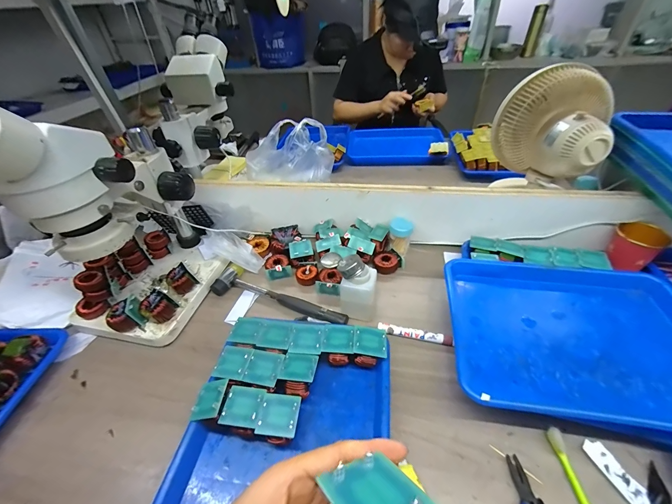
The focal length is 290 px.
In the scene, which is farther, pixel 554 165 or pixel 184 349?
pixel 554 165

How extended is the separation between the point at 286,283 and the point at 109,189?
0.319m

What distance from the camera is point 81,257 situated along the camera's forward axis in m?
0.406

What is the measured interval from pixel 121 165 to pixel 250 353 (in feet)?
0.977

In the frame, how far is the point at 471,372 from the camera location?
0.388 meters

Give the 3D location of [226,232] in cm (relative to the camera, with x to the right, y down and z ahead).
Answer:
(-23.6, -4.3, 62.9)

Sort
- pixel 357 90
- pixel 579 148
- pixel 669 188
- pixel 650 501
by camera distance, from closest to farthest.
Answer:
pixel 650 501
pixel 669 188
pixel 579 148
pixel 357 90

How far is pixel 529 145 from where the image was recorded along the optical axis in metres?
0.611

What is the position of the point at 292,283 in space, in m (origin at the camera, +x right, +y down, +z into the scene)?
(-0.088, 0.062, 0.586)

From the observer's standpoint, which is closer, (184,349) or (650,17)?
(184,349)

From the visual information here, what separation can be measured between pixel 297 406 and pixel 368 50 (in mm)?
1273

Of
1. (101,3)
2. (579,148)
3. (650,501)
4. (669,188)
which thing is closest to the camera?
(650,501)

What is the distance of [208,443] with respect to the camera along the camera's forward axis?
37.0 centimetres

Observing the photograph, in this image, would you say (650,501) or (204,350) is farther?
(204,350)

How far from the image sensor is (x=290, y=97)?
72.02 inches

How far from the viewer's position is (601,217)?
1.789ft

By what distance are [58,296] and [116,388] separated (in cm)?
24.3

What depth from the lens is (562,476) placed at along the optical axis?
0.329m

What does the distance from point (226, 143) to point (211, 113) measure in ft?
1.108

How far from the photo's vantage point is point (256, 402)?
0.363m

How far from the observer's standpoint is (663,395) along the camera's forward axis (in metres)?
0.357

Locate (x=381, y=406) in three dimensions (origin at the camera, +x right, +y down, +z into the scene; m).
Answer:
(0.058, 0.194, 0.367)

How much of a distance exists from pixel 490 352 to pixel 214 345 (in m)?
0.424
